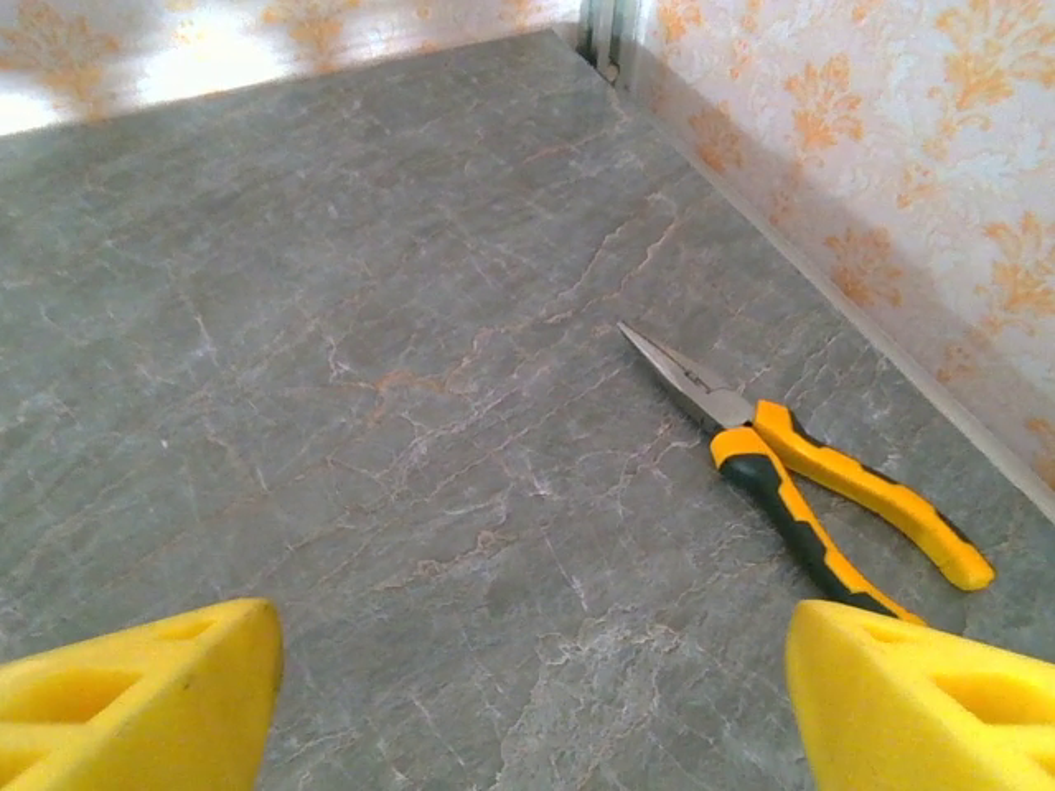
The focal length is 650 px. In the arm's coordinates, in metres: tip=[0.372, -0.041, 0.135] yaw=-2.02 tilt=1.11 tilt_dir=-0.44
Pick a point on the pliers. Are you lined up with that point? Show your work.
Pliers: at (760, 444)
Going straight down, the gripper lands at: (540, 757)
Offset right in the picture ≈ 0.081 m
Offset up in the picture ≈ 0.099 m
Picture right, in the arm's axes = (cos(yaw), sin(yaw)) = (cos(-2.02), sin(-2.02)) = (-0.434, -0.901)
Picture up, in the arm's axes = (-sin(yaw), cos(yaw)) = (0.901, -0.434)
Move = offset right × picture right + offset up × picture up = 0.081 × (-0.434, -0.901) + 0.099 × (0.901, -0.434) = (0.054, -0.116) m
Goal = tip + move = (0.372, -0.041) + (0.054, -0.116) = (0.426, -0.157) m
Length of the move = √(0.054² + (-0.116)²) = 0.128 m
Lined up (within 0.02 m)? 0.128 ≥ 0.02, so no
